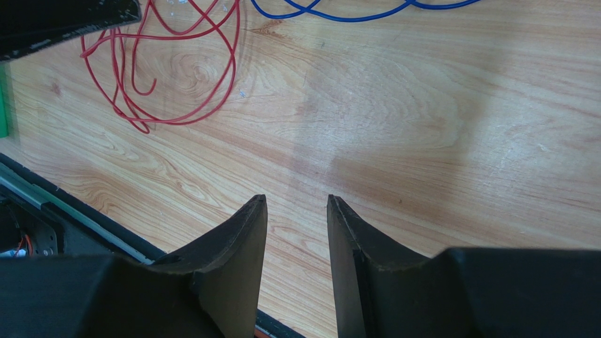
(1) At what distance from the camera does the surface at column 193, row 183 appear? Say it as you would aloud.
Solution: Twenty-four centimetres
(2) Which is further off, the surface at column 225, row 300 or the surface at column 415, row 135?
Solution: The surface at column 415, row 135
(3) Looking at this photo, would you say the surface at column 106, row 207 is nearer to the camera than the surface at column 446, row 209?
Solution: No
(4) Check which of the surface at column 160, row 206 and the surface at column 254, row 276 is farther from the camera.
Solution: The surface at column 160, row 206
